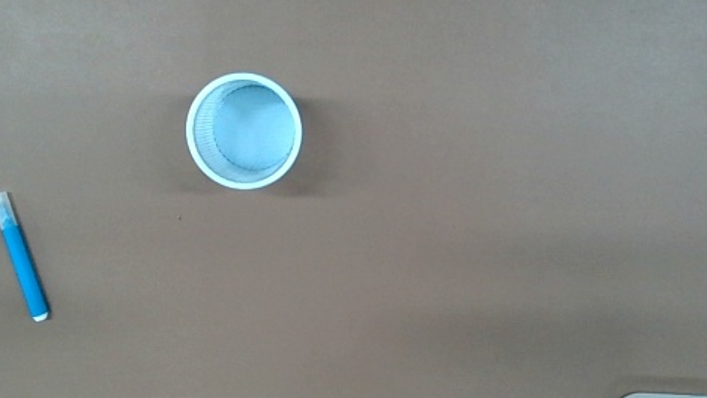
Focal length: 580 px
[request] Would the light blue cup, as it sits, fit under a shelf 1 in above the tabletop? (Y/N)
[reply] N
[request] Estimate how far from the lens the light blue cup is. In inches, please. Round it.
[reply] It's about 21 in away.
